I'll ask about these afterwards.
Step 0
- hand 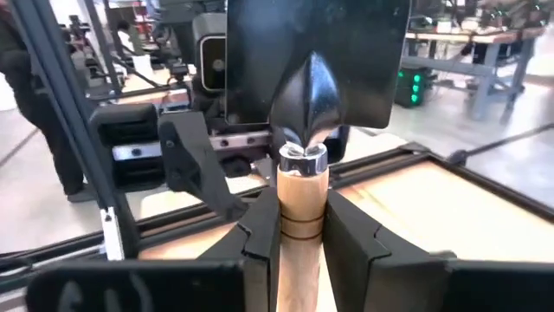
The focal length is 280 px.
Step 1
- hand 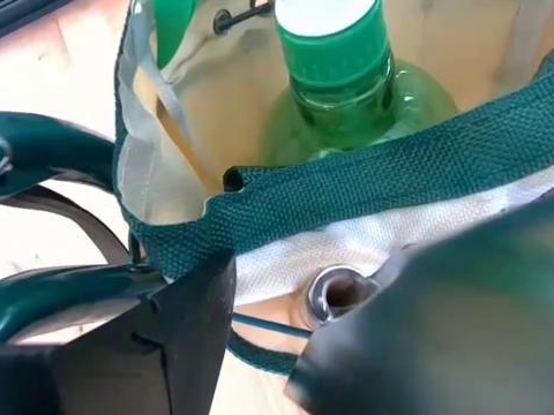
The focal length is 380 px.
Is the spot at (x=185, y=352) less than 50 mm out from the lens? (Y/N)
N
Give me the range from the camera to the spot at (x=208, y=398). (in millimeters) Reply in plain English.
The spot at (x=208, y=398) sits about 83 mm away.
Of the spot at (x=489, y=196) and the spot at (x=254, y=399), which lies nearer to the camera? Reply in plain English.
The spot at (x=489, y=196) is closest.
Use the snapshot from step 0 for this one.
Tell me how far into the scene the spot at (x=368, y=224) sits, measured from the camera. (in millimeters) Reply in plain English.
Its depth is about 76 mm.
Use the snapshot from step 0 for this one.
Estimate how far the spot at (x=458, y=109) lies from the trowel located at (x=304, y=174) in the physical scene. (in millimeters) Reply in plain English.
I'd say 3874 mm.
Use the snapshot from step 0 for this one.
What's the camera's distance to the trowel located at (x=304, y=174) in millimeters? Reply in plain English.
About 87 mm from the camera.
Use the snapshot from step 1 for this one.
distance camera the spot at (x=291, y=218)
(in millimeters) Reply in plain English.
99 mm, roughly.
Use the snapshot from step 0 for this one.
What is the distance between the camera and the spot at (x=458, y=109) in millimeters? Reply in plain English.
Close to 3275 mm.
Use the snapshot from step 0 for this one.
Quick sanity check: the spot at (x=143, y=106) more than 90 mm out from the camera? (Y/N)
Y
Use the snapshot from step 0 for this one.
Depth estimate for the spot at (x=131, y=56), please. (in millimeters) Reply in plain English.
That's 2281 mm.
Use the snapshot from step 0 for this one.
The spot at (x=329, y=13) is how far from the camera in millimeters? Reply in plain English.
The spot at (x=329, y=13) sits about 77 mm away.
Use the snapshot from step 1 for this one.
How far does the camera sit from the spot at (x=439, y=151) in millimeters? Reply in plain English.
Close to 98 mm.
